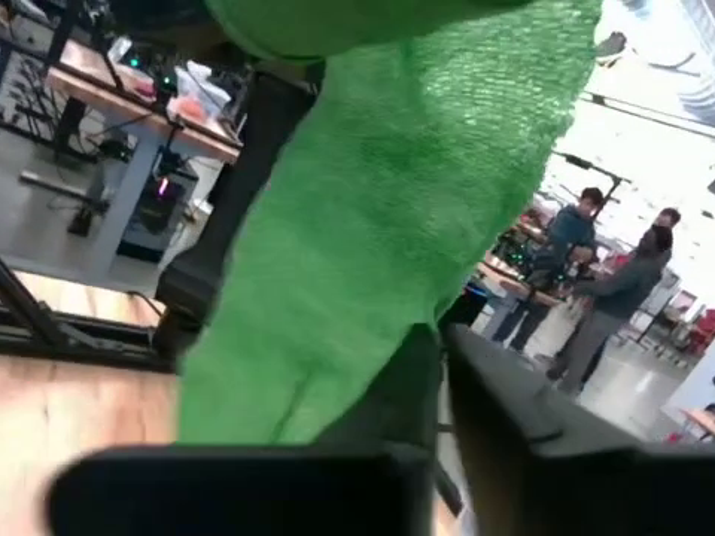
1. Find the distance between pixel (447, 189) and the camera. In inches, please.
5
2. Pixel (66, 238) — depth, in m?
2.43
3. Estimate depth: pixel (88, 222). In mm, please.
2662
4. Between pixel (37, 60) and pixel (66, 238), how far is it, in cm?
88
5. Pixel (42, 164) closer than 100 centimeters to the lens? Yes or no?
No.
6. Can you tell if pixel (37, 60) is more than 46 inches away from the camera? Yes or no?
Yes.
